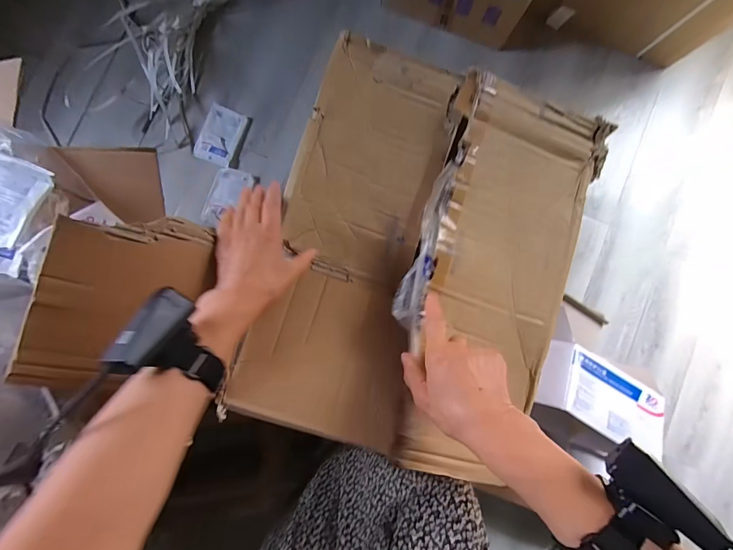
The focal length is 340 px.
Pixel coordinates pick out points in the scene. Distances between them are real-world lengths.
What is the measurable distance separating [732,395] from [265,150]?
5.252 ft

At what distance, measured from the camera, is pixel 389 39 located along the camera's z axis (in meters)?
1.049

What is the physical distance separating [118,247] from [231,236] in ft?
0.354

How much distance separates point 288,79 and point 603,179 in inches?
40.47

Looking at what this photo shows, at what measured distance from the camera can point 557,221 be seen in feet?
1.584

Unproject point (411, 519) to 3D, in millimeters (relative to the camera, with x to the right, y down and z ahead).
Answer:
(69, 375, 519)

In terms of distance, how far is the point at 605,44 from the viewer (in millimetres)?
1053

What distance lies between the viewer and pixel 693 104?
1.024 meters

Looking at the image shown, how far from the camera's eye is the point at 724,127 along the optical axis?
1064 millimetres

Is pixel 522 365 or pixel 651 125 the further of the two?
pixel 651 125

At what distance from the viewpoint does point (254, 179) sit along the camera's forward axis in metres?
1.104

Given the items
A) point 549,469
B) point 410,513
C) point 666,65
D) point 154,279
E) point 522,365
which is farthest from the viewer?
point 666,65

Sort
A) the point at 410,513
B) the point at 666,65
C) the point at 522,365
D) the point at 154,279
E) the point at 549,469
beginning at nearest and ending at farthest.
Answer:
the point at 549,469
the point at 154,279
the point at 522,365
the point at 410,513
the point at 666,65

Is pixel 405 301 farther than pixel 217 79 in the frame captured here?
No

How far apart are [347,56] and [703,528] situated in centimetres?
59.2

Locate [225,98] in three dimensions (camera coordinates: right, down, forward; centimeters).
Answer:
(-46.0, -57.8, 110.6)

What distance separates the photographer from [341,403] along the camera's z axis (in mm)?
453

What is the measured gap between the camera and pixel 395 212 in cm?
50.9

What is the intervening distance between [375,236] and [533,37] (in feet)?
3.249

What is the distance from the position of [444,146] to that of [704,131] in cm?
112.2

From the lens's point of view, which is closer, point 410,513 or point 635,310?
point 410,513

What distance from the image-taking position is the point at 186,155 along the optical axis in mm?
1069

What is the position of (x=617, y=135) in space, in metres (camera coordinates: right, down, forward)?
(0.759, -0.421, 1.024)
